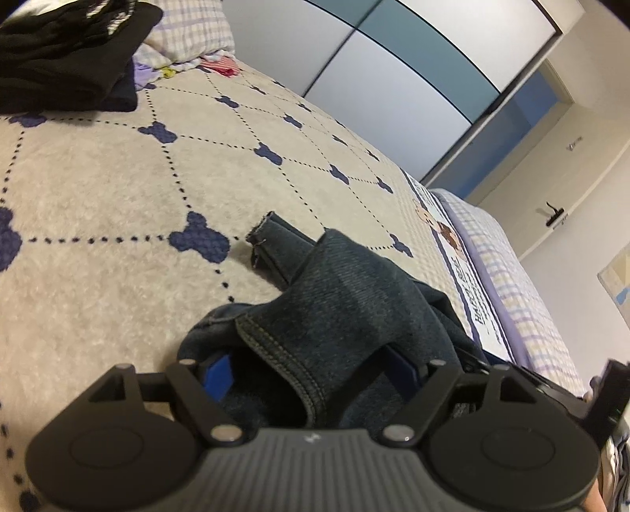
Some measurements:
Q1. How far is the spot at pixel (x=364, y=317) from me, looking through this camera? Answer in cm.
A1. 13.4

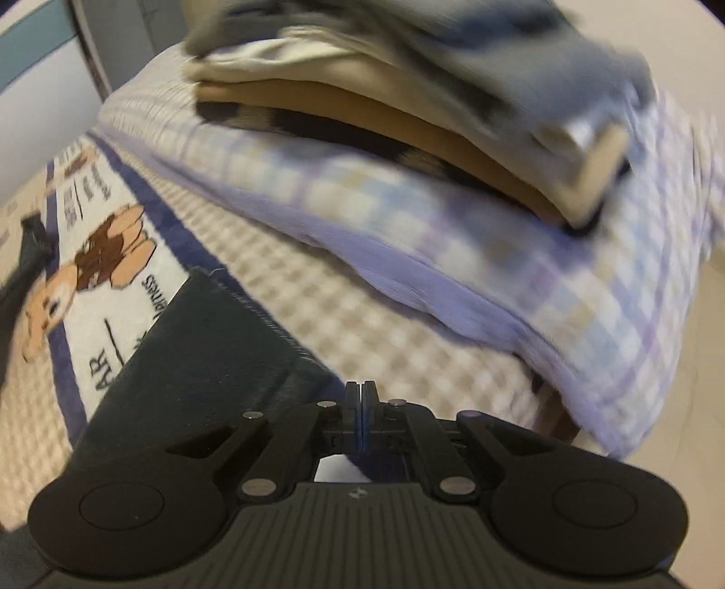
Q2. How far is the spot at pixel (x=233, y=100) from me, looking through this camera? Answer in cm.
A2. 25.0

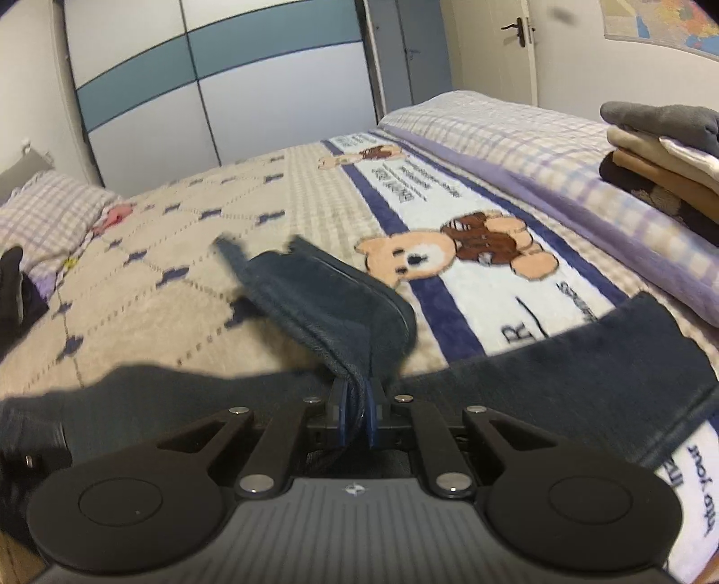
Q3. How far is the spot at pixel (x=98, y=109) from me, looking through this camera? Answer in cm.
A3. 121.7

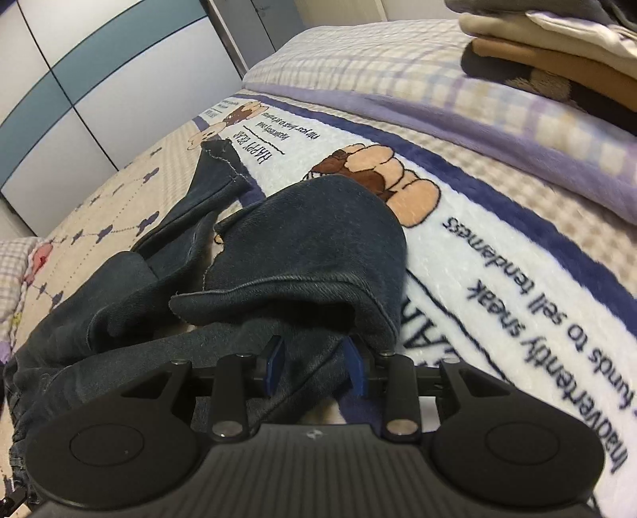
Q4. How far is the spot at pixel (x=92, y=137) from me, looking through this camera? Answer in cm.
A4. 117.4

